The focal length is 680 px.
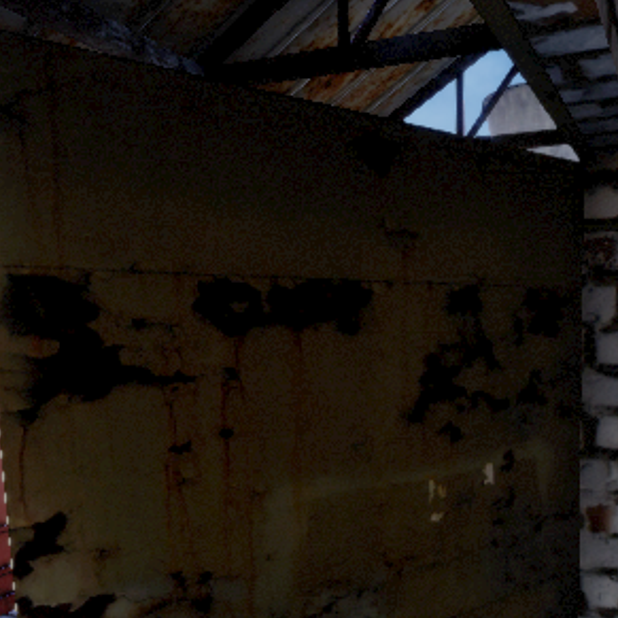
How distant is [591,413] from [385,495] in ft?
4.69

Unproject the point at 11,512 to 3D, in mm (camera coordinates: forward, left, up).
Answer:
(2277, 896, -651)

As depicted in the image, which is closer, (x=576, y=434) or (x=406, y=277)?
(x=406, y=277)

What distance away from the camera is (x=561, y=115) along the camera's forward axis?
2.86 metres

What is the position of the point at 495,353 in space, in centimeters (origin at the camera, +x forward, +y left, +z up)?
(330, -94, -23)

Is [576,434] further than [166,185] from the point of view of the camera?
Yes

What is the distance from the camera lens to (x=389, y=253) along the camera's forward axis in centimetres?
300

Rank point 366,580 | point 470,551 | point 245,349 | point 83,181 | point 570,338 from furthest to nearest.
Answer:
point 570,338 > point 470,551 > point 366,580 > point 245,349 > point 83,181

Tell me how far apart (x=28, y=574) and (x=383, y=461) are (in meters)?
1.38

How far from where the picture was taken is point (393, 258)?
3.01 meters

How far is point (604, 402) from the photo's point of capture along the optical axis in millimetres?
3551

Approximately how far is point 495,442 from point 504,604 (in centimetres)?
88

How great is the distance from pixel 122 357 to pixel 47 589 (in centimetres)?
78

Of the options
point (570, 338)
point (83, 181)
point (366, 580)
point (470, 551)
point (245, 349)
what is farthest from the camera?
point (570, 338)

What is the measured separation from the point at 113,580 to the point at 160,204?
1.29 metres

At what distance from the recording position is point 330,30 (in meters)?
3.45

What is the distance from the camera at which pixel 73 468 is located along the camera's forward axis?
93.1 inches

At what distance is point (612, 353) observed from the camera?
11.6 ft

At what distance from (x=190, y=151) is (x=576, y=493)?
266 cm

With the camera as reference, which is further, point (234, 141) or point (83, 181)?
point (234, 141)

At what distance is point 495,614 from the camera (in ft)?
10.7

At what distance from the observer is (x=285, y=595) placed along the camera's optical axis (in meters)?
2.70

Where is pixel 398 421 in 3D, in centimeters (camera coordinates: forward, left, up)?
(299, -41, -51)
